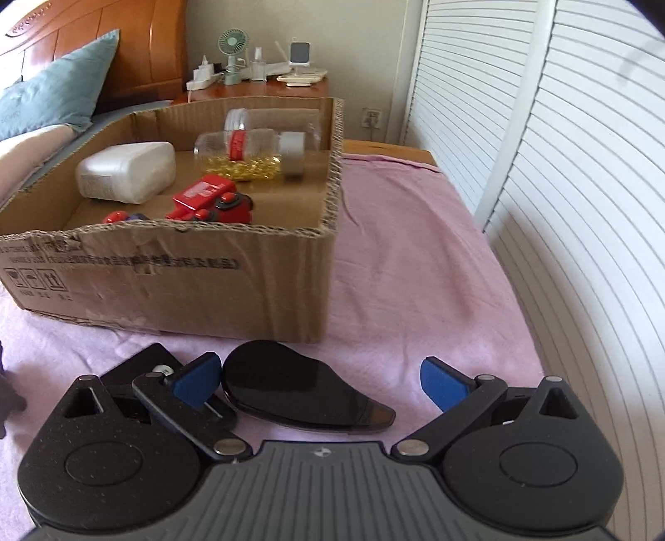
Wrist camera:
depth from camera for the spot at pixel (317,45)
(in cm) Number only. 90.1
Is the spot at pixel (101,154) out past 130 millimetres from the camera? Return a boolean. true
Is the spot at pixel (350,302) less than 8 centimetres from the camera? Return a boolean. false
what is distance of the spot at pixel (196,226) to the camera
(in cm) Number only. 10.7
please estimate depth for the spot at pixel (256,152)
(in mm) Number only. 227
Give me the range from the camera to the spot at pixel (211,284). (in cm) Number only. 12.7
